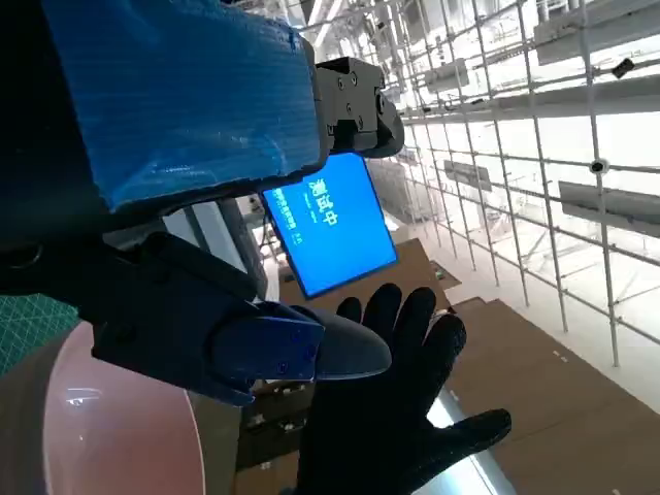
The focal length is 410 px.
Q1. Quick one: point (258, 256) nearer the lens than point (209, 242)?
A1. No

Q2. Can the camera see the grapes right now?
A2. No

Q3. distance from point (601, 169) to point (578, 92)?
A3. About 0.61 meters

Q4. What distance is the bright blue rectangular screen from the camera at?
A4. About 1.30 meters

